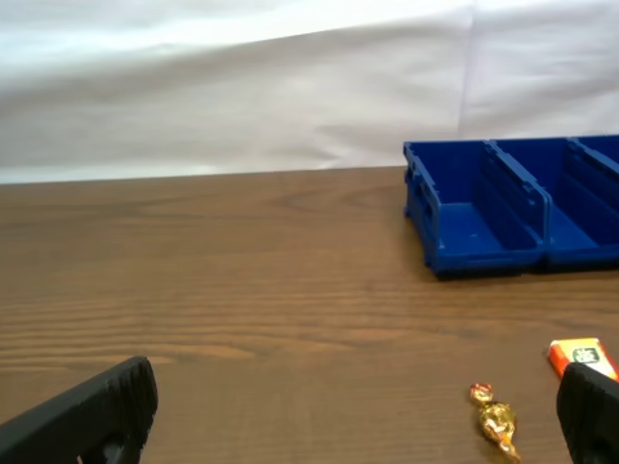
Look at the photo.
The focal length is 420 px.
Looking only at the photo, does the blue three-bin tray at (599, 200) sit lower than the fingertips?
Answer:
No.
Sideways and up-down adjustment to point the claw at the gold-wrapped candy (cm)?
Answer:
It needs 8.4 centimetres right and 14.3 centimetres down.
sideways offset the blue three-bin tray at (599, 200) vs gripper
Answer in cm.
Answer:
About 23.6 centimetres right.
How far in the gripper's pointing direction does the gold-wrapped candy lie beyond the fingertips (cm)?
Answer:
About 11.4 centimetres, forward only.
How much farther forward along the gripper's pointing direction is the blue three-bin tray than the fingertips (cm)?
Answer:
About 34.3 centimetres.
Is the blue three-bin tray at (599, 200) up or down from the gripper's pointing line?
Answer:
The gripper should go down.
